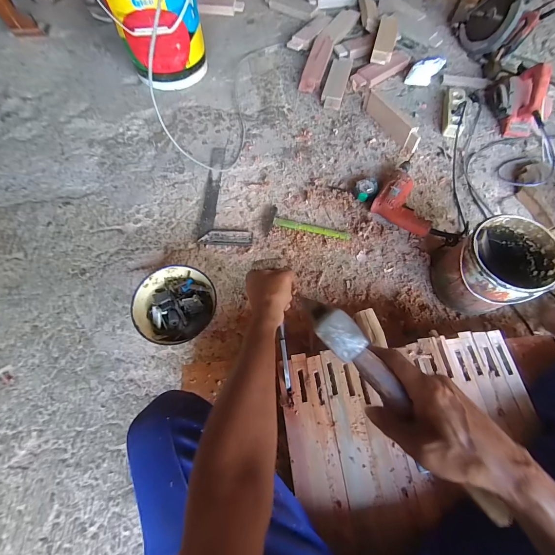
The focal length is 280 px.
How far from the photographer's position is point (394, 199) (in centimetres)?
76.4

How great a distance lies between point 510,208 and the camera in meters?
0.821

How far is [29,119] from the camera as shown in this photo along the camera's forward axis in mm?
1012

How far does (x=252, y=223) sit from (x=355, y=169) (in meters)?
0.368

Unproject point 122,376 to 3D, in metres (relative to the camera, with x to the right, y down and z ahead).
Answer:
(-0.357, 0.231, 0.653)

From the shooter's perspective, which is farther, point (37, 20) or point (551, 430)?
point (37, 20)

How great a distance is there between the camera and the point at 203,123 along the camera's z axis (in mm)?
979

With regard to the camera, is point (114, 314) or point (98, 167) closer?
point (114, 314)

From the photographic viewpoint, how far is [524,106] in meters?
0.862

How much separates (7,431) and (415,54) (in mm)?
1722

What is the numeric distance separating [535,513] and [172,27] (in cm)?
129.7

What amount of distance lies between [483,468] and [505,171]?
0.985m

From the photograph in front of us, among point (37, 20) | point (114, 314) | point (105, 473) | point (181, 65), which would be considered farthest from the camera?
point (37, 20)

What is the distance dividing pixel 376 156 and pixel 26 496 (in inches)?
47.24

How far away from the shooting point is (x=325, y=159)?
901mm

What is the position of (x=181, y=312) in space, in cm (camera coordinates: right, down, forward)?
(-22.5, 8.2, 66.4)

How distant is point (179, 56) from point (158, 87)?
137 mm

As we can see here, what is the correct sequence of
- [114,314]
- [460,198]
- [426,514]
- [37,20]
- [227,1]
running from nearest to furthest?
[426,514] < [114,314] < [460,198] < [37,20] < [227,1]

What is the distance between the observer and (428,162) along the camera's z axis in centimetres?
88.9

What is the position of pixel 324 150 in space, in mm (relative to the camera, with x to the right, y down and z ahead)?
(154, -413, 918)

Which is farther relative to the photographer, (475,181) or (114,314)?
(475,181)

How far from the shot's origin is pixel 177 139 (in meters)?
0.953

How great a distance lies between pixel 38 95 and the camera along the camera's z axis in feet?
3.489
